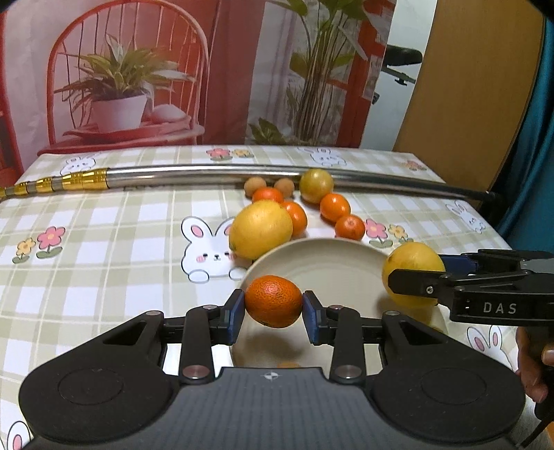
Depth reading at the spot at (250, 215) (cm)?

22.8 centimeters

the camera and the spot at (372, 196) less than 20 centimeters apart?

No

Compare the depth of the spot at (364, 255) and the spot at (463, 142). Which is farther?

The spot at (463, 142)

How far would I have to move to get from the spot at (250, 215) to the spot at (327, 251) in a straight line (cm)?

8.1 centimeters

